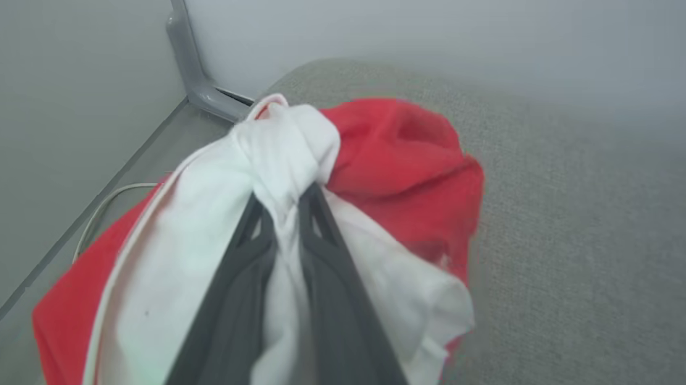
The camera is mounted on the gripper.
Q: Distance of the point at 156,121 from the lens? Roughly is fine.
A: Approximately 24 inches
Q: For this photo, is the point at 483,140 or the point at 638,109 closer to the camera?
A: The point at 483,140
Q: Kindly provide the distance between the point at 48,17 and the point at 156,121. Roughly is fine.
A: Approximately 10 inches
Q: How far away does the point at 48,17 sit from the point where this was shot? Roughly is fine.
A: Approximately 15 inches
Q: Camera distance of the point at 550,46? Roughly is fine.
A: Approximately 17 inches
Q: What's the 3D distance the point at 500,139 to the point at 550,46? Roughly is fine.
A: Approximately 8 inches
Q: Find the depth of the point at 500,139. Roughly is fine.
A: Approximately 12 inches
